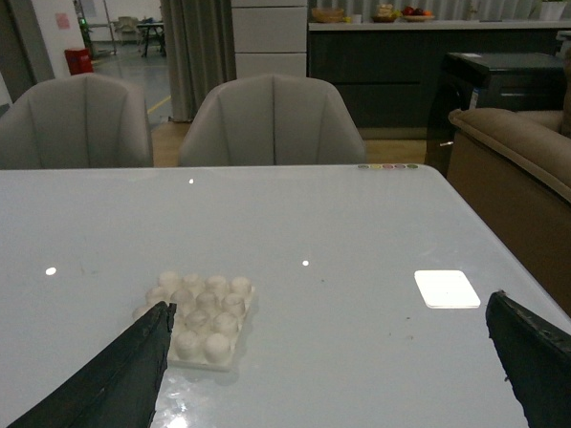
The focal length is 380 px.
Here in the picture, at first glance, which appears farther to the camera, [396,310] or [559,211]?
[559,211]

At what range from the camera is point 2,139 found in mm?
1022

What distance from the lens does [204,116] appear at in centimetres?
97.0

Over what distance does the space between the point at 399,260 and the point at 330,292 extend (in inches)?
5.19

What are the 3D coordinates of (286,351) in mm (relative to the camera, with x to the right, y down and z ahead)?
(1, 152, 418)

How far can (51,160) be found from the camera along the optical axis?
1067mm

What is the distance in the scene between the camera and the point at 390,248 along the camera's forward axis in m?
0.595

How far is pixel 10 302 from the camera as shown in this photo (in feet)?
1.555

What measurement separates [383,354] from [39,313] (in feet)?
1.342

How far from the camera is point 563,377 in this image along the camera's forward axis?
0.244 ft

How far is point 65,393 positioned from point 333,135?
3.139 ft

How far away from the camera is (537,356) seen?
8.1cm

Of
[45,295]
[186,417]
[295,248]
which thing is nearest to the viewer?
[186,417]

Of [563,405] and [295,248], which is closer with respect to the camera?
[563,405]

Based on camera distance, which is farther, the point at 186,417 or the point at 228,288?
the point at 228,288

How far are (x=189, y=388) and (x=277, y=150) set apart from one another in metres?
0.728

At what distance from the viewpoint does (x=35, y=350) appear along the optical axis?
404mm

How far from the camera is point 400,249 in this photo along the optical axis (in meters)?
0.592

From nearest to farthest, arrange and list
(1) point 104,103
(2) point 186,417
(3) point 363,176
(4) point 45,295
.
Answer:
(2) point 186,417 < (4) point 45,295 < (3) point 363,176 < (1) point 104,103

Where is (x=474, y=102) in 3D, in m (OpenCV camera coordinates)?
(0.841, -0.495, 1.694)

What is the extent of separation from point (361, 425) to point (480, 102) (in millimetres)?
1682

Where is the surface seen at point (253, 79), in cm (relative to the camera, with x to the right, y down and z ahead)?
(-8.5, -35.9, 102.2)

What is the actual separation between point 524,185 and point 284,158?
0.779m
